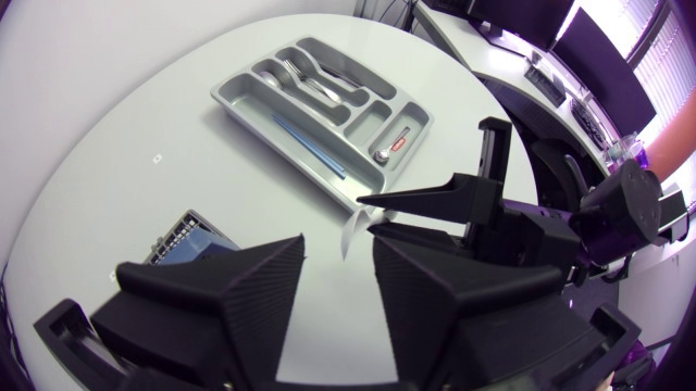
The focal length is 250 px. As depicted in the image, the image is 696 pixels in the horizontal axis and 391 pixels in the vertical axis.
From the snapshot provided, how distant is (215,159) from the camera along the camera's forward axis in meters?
0.395

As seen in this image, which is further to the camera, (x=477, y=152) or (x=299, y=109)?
(x=477, y=152)

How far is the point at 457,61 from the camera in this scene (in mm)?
762

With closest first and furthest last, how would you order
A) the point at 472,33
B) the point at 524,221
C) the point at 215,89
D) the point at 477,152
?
1. the point at 524,221
2. the point at 215,89
3. the point at 477,152
4. the point at 472,33

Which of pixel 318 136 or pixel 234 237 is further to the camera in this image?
pixel 318 136

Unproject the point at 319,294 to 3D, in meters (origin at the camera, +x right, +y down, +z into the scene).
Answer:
(-0.026, 0.168, 0.322)

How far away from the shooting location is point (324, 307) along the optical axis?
31.4 cm

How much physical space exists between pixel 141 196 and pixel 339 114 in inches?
15.74

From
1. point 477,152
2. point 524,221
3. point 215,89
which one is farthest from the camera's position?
point 477,152

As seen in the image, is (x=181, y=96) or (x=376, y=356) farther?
(x=181, y=96)

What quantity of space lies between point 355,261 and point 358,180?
13.6 cm

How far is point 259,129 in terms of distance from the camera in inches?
14.68

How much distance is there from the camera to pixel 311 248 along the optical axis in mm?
353

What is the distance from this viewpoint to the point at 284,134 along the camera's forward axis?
0.438m

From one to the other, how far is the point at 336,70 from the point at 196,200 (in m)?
0.410

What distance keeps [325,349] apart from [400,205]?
26.4 cm

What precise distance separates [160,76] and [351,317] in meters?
0.678

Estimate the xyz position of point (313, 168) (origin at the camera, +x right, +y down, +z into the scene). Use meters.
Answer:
(-0.040, -0.014, 0.414)

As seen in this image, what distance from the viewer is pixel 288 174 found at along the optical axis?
1.326 ft

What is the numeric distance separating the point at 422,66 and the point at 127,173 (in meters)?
0.772

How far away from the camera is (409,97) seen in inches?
19.14

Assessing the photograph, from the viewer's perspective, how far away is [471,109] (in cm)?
57.9

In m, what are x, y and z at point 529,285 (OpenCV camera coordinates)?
(0.039, 0.022, 0.036)
